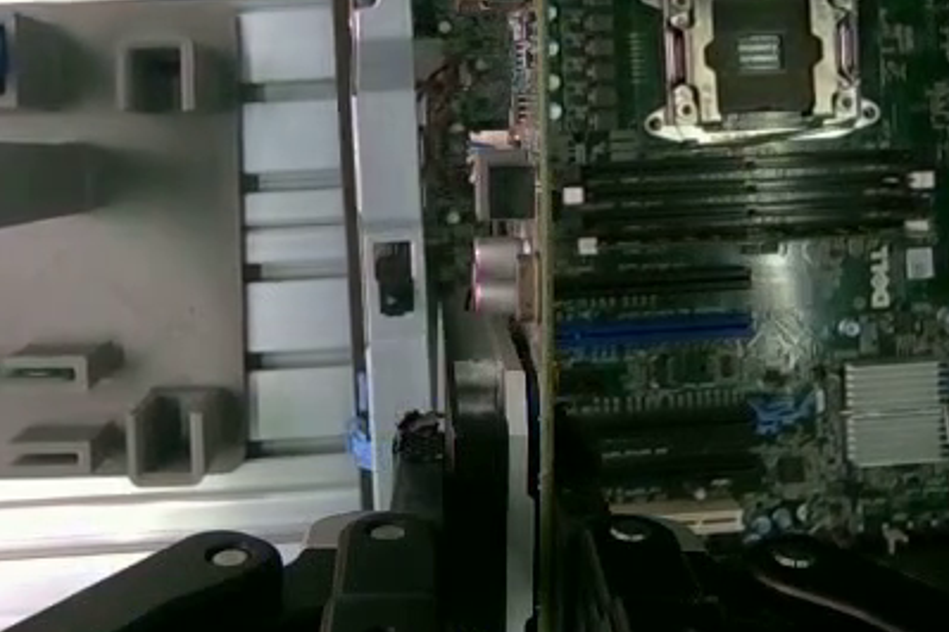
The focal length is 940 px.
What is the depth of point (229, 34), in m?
0.41
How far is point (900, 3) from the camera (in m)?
0.40
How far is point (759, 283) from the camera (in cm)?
40.5
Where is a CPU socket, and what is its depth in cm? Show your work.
Pixel: (762, 36)
Opposite edges: (664, 57), (857, 49)
Span in pixels = sqrt((857 - 664)^2 + (57 - 49)^2) = 193 px
Real span: about 8.3 cm
Depth = focal length * real span / span in pixels = 940 * 8.3 / 193 = 40.4 cm
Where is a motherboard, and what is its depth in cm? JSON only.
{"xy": [755, 167], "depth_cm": 40.1}
